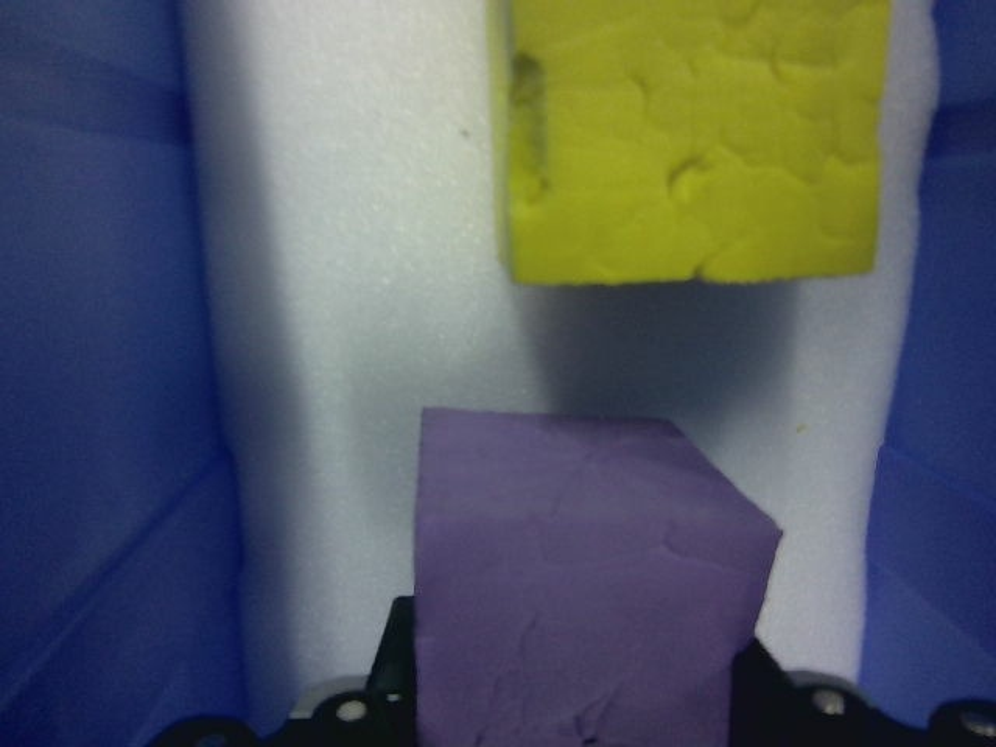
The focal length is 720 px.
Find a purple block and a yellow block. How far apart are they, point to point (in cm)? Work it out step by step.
Purple block: at (585, 576), depth ≈ 12.2 cm
Yellow block: at (693, 140), depth ≈ 11.4 cm
Difference in the image plane ≈ 7.3 cm
Depth difference = 12.2 - 11.4 = 0.8 cm
Total distance = sqrt(difference in the image plane^2 + depth difference^2) = sqrt(7.3^2 + 0.8^2) = 7.3 cm
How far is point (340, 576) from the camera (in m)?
0.191
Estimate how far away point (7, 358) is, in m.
0.110
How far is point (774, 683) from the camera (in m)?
0.112
